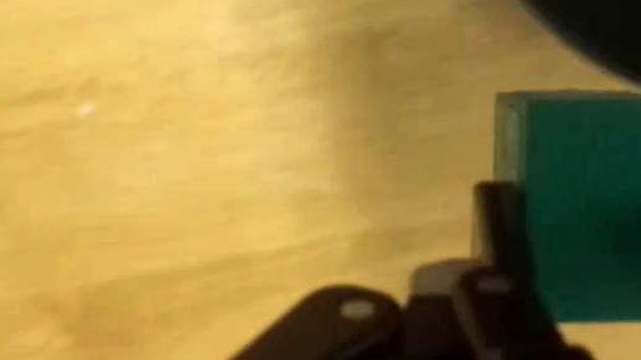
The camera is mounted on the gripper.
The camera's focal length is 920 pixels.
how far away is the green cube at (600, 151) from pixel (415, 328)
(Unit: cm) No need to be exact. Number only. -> 6
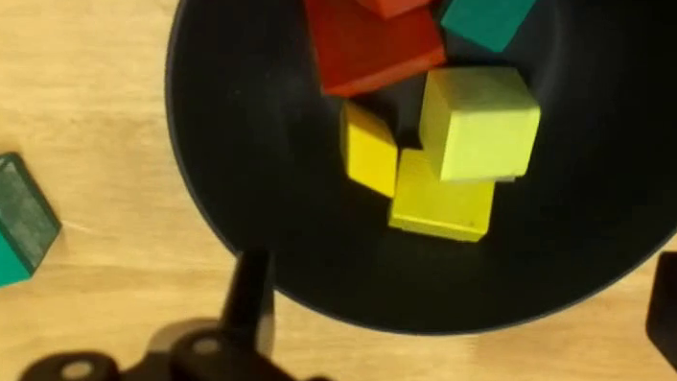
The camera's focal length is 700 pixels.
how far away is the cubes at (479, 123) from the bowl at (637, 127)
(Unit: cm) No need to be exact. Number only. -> 6
